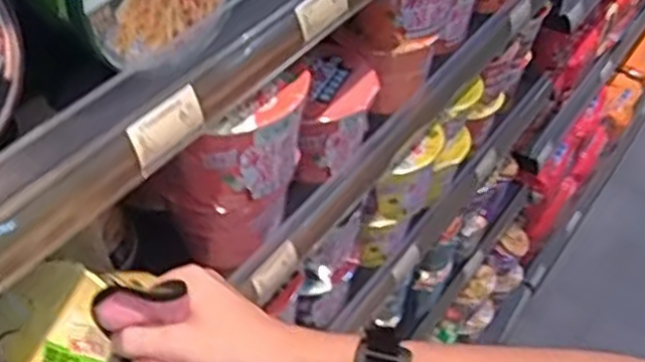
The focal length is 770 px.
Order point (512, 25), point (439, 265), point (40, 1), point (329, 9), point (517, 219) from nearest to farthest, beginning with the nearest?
point (40, 1) < point (329, 9) < point (512, 25) < point (439, 265) < point (517, 219)

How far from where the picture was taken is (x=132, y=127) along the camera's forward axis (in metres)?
0.54

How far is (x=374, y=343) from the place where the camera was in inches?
20.27

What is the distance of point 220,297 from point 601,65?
1.50 metres

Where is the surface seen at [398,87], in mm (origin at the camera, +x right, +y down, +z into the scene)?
(94, -116, 956)

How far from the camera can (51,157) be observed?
20.33 inches

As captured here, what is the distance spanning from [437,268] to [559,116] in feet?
1.76

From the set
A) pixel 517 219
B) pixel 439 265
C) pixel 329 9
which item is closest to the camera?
pixel 329 9

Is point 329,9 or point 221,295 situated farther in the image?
point 329,9

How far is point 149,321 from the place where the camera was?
0.53 metres

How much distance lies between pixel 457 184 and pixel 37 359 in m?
0.83

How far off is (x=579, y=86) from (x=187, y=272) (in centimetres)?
137.9

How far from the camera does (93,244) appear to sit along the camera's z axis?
76.7cm

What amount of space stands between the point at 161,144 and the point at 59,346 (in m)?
0.17

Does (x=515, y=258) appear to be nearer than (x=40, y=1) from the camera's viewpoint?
No

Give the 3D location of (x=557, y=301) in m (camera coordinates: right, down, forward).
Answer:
(0.635, 0.322, 2.156)

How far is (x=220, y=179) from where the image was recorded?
697mm

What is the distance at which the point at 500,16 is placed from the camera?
1100 millimetres

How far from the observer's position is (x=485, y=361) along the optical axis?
0.51m

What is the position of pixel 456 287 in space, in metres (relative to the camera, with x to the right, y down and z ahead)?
(0.255, 0.201, 1.515)

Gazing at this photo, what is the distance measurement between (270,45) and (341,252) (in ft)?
1.28

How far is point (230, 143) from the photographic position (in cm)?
65.5

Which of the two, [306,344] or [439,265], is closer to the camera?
[306,344]
